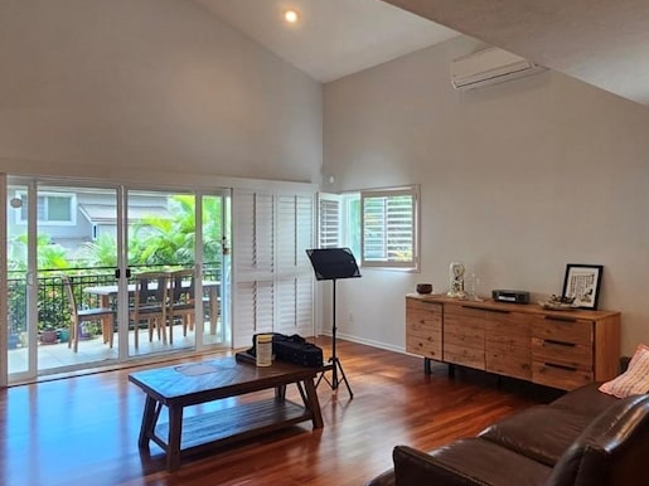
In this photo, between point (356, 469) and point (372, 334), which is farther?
point (372, 334)

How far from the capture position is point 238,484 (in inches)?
115

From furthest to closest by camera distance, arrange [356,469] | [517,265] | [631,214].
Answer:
1. [517,265]
2. [631,214]
3. [356,469]

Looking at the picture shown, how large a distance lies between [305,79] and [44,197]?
3.21 metres

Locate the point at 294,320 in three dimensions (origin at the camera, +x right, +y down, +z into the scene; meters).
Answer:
(-0.34, 0.93, 6.52)

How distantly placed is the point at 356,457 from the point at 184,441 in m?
1.05

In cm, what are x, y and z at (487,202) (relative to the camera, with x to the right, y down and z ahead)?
(154, -38, 497)

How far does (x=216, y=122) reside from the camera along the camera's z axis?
5948mm

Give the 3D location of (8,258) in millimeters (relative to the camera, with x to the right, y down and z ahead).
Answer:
(-2672, 135, 4834)

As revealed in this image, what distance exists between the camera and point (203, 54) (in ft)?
19.2

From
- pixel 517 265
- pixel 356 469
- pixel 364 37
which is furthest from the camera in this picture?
pixel 364 37

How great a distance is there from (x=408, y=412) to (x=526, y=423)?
148 cm

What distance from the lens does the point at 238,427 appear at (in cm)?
357

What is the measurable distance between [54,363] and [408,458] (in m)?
4.36

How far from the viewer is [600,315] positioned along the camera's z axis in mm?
3844

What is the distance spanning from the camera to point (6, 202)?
480cm

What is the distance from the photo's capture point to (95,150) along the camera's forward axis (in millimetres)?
5222

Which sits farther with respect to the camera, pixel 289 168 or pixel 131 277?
pixel 289 168

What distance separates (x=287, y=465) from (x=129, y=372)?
8.77ft

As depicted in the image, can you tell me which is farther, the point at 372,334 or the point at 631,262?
the point at 372,334

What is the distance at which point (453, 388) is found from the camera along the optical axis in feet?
14.9

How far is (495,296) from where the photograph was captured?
15.0 feet

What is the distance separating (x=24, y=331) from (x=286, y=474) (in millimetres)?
3137
